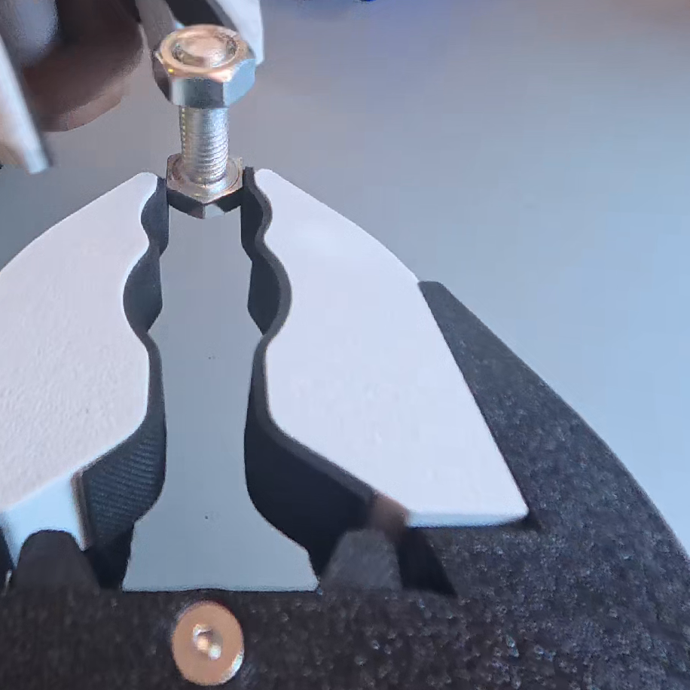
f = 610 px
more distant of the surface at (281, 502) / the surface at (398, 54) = The surface at (398, 54).
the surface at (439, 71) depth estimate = 32.3 centimeters.
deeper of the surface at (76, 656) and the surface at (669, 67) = The surface at (669, 67).
